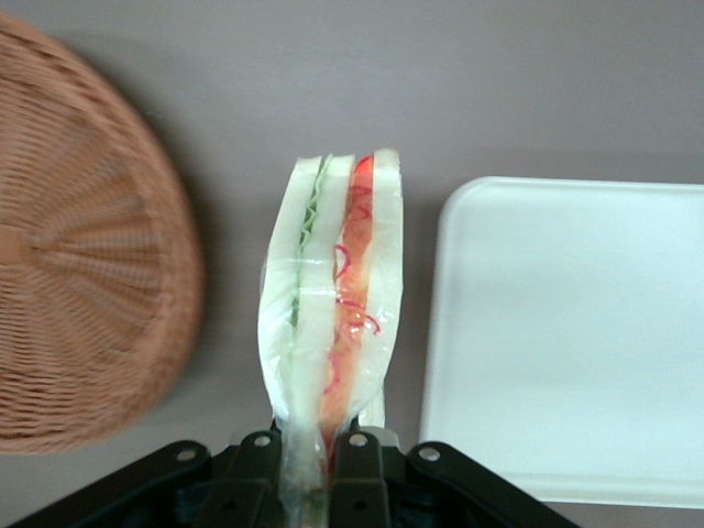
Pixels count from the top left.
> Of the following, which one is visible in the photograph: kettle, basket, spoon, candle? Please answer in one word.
Basket
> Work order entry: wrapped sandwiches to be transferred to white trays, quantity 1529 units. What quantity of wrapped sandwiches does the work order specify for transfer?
The work order specifies 1529 units.
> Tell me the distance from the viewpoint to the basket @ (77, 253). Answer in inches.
about 12.0 inches
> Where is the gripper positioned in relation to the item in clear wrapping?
At its lower end
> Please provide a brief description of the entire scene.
A black gripper is at the bottom of the view, with a sandwich in clear wrapping between its jaws. A round woven basket is on the left and a white tray with rounded corners is on the right. Both rest on a plain grey surface.
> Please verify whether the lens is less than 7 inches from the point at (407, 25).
no
